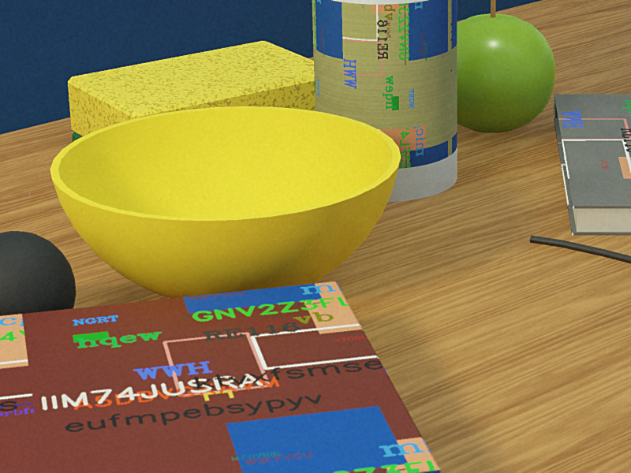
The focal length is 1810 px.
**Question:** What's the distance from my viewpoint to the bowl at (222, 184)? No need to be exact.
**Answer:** Around 0.75 m.

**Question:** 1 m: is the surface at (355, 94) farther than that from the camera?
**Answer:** Nope.

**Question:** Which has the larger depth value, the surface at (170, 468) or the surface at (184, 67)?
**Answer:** That's the surface at (184, 67).

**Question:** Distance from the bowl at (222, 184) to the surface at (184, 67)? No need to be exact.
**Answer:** About 0.13 m.

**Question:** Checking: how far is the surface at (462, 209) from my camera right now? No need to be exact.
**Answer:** It's roughly 0.77 m from the lens.

